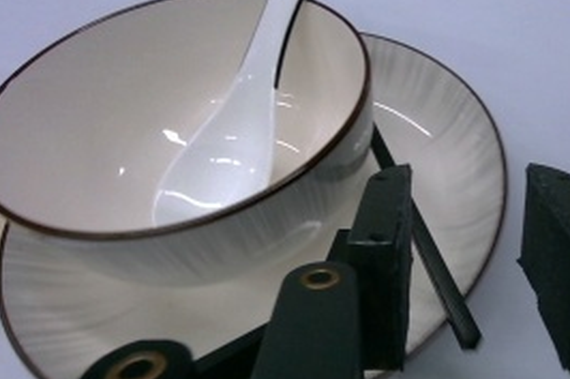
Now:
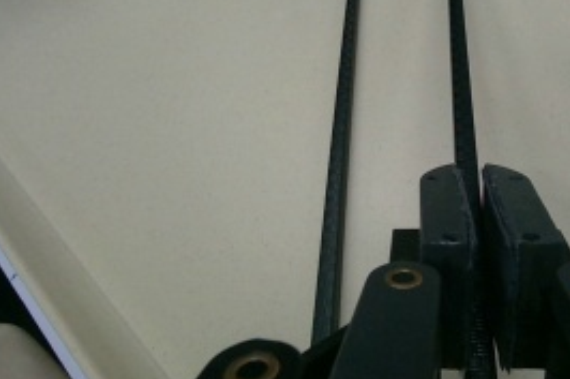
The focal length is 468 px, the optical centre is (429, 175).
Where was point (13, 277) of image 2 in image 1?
out of view
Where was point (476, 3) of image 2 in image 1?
out of view
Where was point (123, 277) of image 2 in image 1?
out of view
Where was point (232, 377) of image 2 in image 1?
on the gripper
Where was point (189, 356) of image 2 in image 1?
out of view
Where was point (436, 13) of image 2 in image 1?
out of view
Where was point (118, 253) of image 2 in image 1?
out of view
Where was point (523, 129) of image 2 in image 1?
out of view
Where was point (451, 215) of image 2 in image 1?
on the gripper
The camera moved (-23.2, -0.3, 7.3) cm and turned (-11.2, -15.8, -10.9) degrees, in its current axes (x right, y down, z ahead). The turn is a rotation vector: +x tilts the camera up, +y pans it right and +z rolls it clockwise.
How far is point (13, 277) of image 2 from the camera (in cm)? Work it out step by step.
Same point in image 1: out of view, so can't triangulate
Estimated depth: about 15.3 cm
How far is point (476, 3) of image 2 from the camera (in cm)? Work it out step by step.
Same point in image 1: out of view, so can't triangulate
Estimated depth: about 18.7 cm
